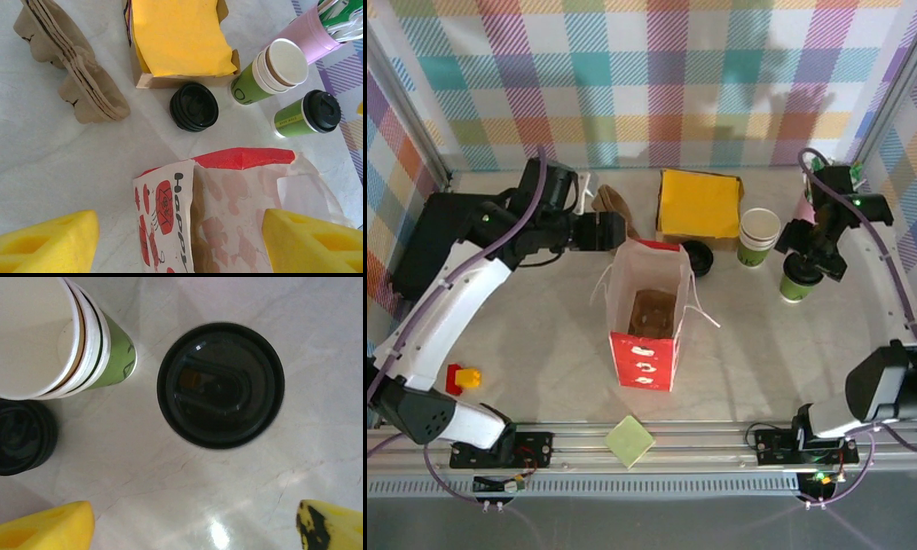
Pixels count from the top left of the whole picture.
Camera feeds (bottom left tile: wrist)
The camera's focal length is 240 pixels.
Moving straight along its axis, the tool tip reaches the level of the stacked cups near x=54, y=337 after 16.8 cm.
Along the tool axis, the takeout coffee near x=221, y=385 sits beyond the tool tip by 8.2 cm.
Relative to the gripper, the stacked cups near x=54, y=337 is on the left.
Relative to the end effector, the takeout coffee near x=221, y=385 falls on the right.
